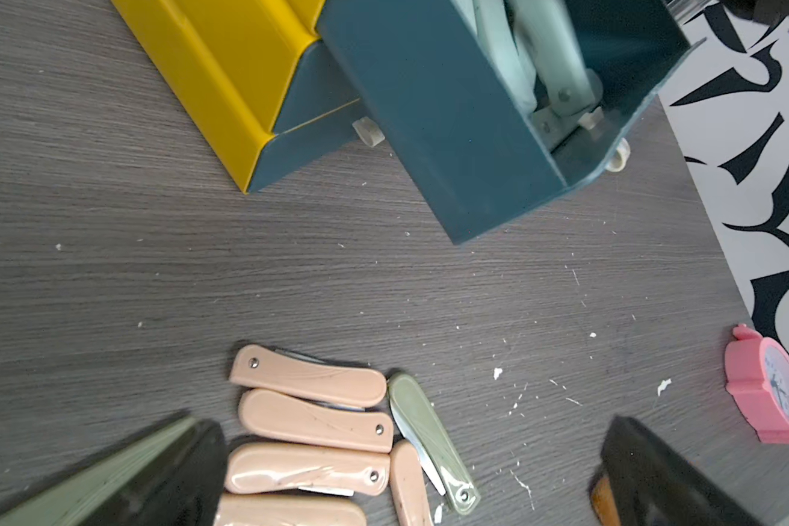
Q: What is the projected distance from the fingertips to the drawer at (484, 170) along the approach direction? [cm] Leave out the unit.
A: 6.6
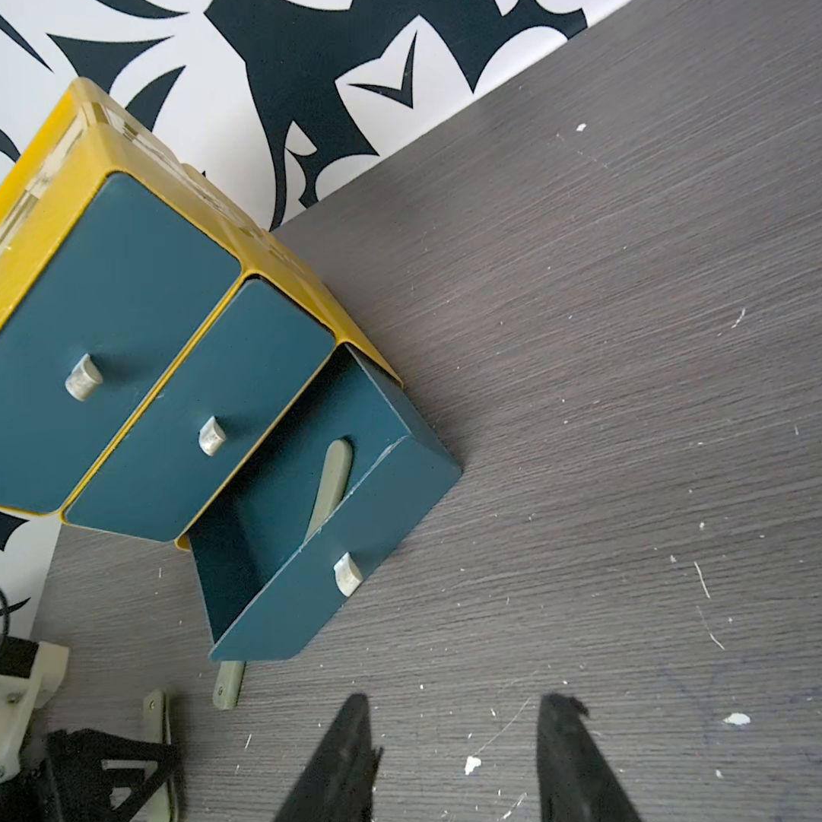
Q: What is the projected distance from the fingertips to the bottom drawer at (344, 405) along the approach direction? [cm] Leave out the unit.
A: 33.3
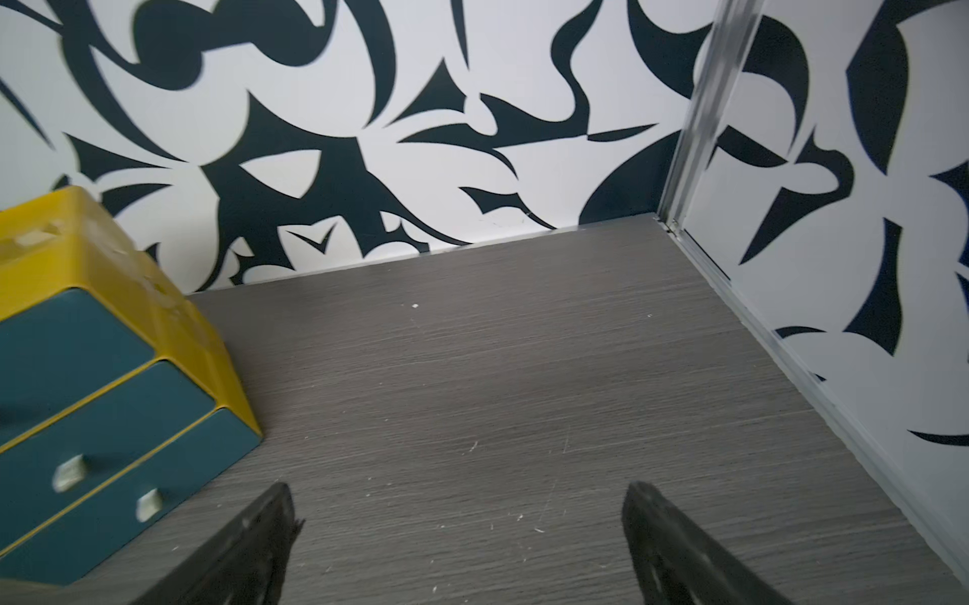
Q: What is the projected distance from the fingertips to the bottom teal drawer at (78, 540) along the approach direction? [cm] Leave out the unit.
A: 11.3
